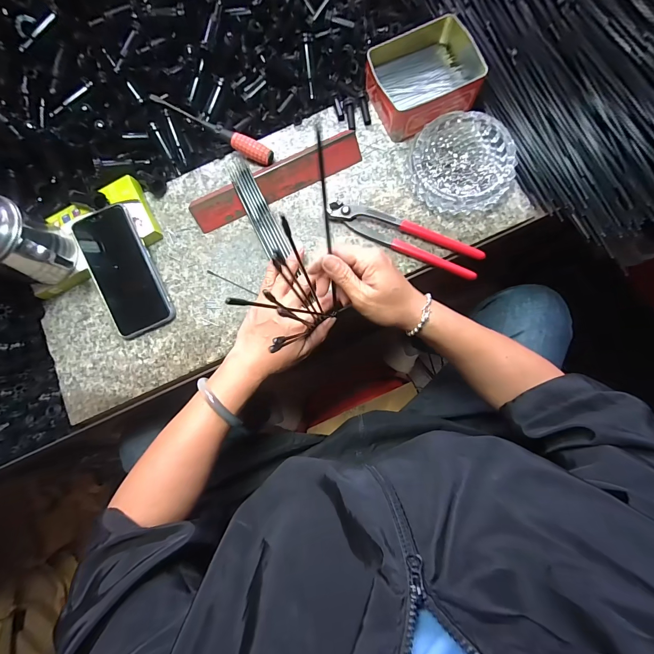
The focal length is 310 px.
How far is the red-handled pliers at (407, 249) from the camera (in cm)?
38.4
